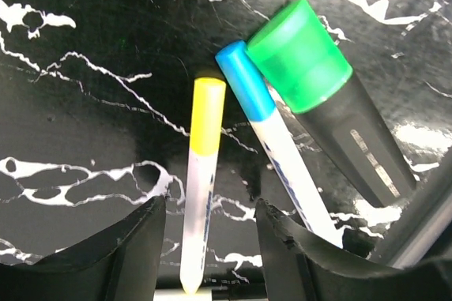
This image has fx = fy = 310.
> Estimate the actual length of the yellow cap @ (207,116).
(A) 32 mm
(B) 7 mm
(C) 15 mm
(A)
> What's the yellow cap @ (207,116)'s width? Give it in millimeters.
12 mm
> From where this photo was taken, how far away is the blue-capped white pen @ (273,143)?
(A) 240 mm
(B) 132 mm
(B)
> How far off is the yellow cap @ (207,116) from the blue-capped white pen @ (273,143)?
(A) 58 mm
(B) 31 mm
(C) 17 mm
(B)
